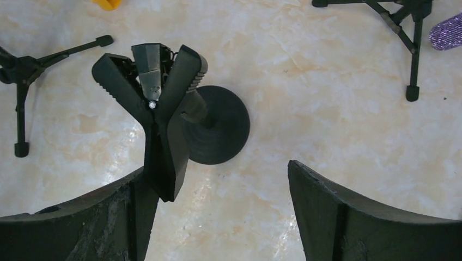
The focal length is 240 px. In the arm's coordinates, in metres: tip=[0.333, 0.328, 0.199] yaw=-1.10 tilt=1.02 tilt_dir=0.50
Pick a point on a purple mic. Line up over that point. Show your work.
Purple mic: pixel (447, 31)
Going straight down, the gripper lands at: (233, 166)
Offset right in the image ≈ 0.261 m
Offset up in the image ≈ 0.161 m
Image right, in the arm's axes = (cos(yaw), sin(yaw)) = (cos(-1.10), sin(-1.10)) = (0.454, -0.891)
Image up, in the arm's axes = (-sin(yaw), cos(yaw)) = (0.891, 0.454)
Move = offset right * image right + offset up * image up = 0.261 * (0.454, -0.891) + 0.161 * (0.891, 0.454) = (0.262, -0.159) m
Target = tip + move = (0.333, 0.328) + (0.262, -0.159) = (0.595, 0.169) m
Length of the move = sqrt(0.262^2 + (-0.159)^2) = 0.306 m
Already lined up (within 0.02 m)? 0.306 >= 0.02, so no
